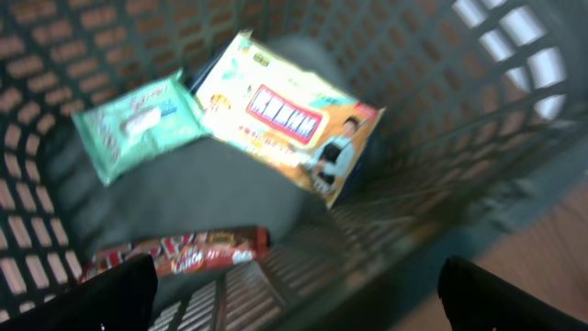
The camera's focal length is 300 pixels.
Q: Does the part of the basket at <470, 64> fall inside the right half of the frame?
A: yes
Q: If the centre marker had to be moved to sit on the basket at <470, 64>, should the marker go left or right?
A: right
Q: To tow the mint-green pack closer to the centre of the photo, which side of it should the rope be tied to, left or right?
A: right
